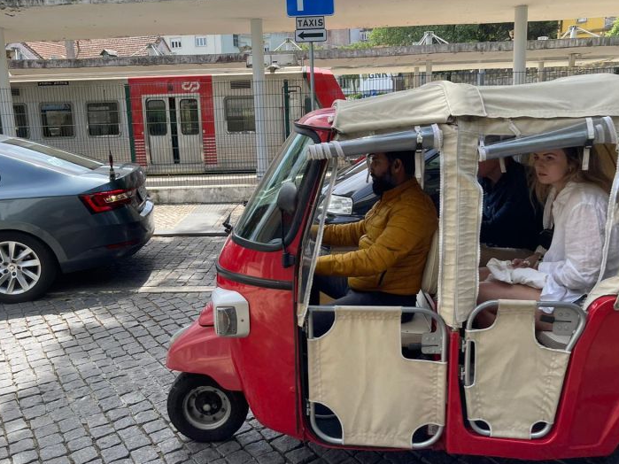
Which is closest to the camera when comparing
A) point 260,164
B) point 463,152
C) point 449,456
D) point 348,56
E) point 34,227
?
point 463,152

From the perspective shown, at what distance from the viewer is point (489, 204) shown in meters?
4.32

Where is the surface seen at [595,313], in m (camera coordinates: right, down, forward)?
(1.22, 0.35, 2.57)

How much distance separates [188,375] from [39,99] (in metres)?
14.7

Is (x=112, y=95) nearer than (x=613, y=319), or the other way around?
(x=613, y=319)

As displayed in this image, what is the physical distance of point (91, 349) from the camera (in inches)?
197

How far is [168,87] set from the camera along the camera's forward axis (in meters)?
15.8

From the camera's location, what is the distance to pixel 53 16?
41.0ft

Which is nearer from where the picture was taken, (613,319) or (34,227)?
(613,319)

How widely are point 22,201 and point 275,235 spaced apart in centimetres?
414

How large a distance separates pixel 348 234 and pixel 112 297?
3.52 m

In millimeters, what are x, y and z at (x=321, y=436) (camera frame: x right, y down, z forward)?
(61, 995, 2961)

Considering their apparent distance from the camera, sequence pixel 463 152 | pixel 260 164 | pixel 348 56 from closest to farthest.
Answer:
pixel 463 152
pixel 260 164
pixel 348 56

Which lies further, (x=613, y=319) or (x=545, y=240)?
(x=545, y=240)

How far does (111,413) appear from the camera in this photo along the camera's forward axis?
3.95 meters

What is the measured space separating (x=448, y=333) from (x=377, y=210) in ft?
2.86

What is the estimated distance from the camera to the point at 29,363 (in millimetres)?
4759

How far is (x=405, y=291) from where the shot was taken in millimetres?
3152

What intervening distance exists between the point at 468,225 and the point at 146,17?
12.3m

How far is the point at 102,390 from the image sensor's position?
4.27m

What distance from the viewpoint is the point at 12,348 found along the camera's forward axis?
5.06m

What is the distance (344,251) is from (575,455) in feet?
7.14

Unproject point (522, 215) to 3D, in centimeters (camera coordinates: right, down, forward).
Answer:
(142, -11, 401)
